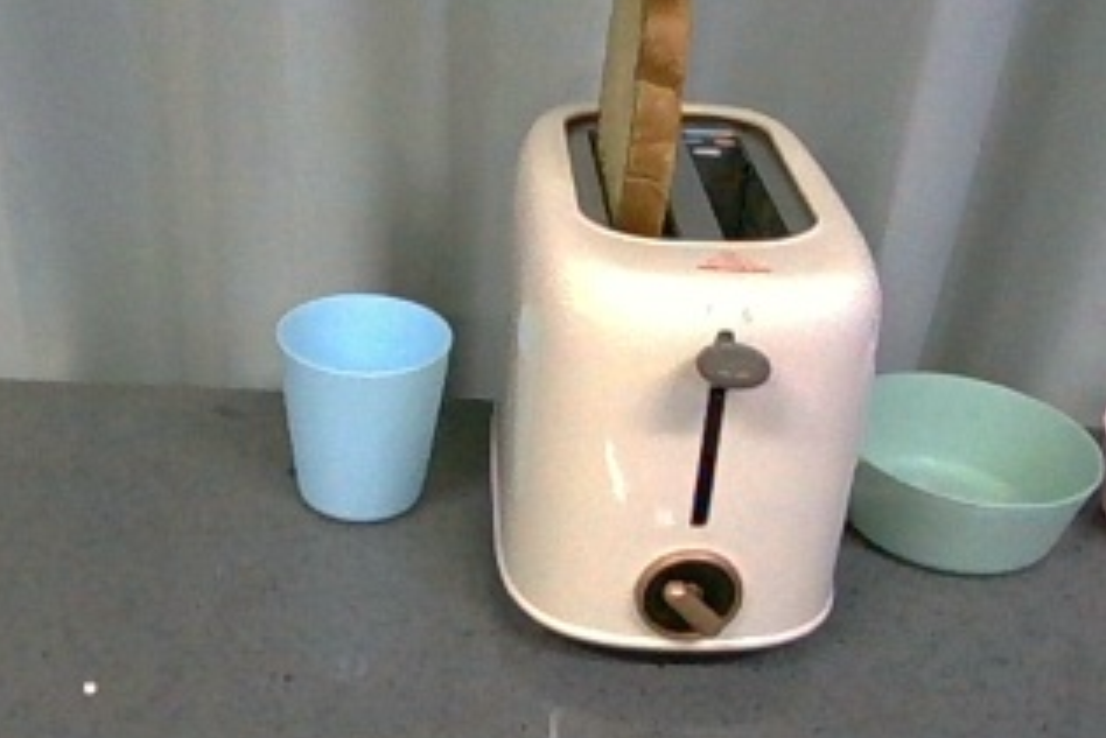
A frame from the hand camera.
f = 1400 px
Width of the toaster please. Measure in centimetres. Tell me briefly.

The estimated width of the toaster is 13.0cm.

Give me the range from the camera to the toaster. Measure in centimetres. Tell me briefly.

In camera coordinates, the toaster has a depth of 48.4cm.

